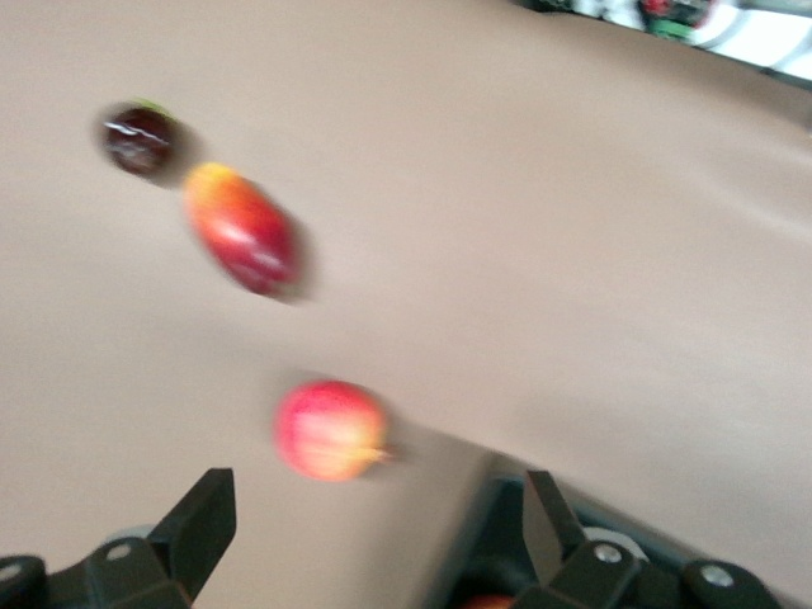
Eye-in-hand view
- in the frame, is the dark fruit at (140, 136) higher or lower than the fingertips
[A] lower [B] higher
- [B]
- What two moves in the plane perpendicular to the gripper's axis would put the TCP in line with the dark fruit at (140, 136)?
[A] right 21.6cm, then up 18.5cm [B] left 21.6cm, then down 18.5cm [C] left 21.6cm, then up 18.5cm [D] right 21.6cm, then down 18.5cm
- [C]
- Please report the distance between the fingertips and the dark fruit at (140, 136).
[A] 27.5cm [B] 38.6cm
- [B]
